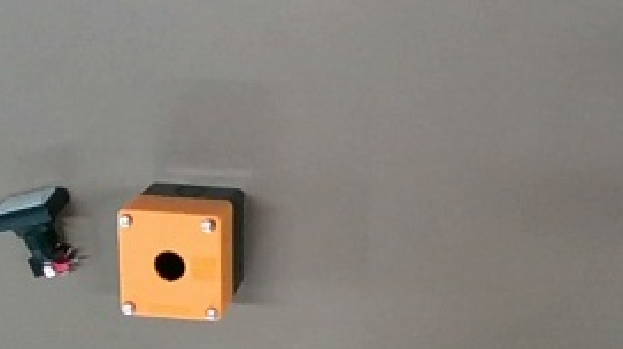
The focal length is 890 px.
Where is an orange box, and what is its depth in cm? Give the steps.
Location: (178, 230)
Opposite edges: (177, 317), (182, 184)
Apparent size = √((182 - 177)² + (317 - 184)²) = 133 px
Real size ≈ 9.5 cm
Distance = focal length × real size / apparent size = 890 × 9.5 / 133 = 63.6 cm
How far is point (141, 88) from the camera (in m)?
0.645
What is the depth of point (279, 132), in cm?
64.4
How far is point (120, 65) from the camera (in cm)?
64.3
